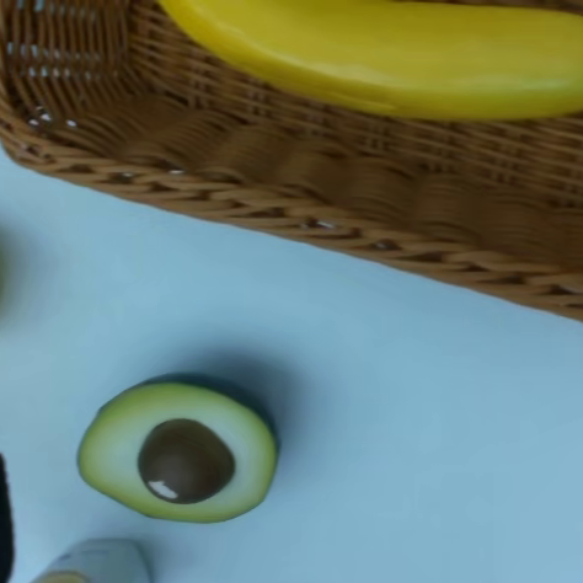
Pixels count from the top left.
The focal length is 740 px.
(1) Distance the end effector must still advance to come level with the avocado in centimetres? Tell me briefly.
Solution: 13.2 cm or so.
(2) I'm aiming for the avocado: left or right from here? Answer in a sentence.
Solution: The answer is left.
